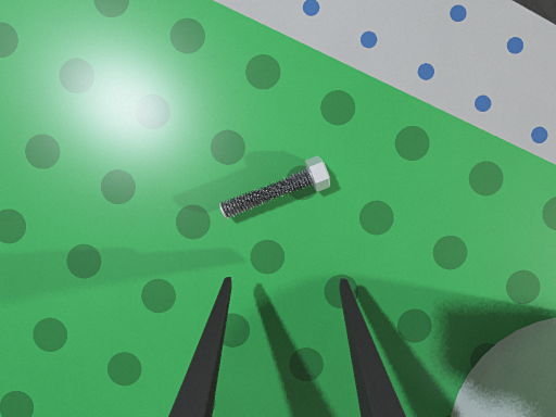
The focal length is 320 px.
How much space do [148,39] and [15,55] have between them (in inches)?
2.32

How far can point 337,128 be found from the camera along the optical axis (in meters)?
0.143

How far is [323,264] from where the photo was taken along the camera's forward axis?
144 mm

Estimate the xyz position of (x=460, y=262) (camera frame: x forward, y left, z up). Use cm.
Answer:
(14.5, -8.3, -2.4)

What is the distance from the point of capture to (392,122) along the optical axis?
0.469 feet

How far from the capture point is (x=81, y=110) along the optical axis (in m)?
0.142

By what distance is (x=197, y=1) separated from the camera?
5.56 inches

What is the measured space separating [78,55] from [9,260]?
3.79 inches

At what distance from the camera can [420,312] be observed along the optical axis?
0.145 m

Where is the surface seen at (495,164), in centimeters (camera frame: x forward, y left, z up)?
(14.4, -9.8, 2.0)

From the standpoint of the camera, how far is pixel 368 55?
0.142 m

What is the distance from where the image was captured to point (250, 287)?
144mm

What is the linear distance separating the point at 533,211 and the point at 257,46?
144 millimetres

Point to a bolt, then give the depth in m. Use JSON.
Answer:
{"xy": [295, 181], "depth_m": 0.135}

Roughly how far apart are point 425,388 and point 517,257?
2.85 inches
